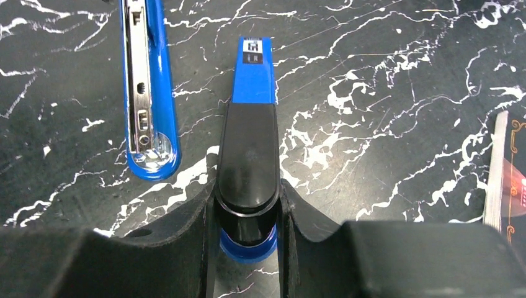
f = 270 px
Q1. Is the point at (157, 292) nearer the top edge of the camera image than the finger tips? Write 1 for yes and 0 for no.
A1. 0

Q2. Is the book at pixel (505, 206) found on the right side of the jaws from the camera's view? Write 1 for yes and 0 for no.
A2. 1

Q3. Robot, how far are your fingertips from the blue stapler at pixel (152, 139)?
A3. Around 7.7 centimeters

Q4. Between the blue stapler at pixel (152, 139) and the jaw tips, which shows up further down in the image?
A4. The jaw tips

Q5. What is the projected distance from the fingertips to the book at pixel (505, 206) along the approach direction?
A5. Around 2.1 centimeters

